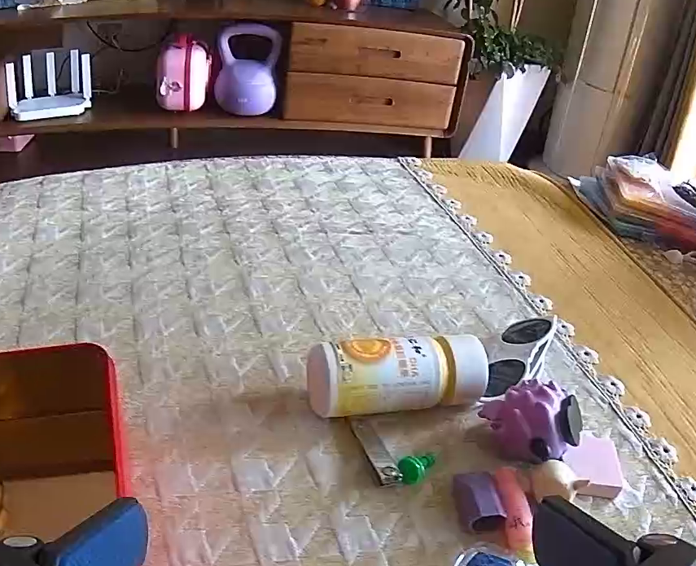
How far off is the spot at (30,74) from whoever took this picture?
roughly 158 cm
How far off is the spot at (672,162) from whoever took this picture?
roughly 161 cm
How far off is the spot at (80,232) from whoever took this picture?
roughly 50 cm
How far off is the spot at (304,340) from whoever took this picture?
roughly 42 cm
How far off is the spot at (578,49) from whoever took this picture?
roughly 176 cm
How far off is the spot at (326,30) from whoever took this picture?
roughly 157 cm
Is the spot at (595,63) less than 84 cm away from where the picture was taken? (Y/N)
N
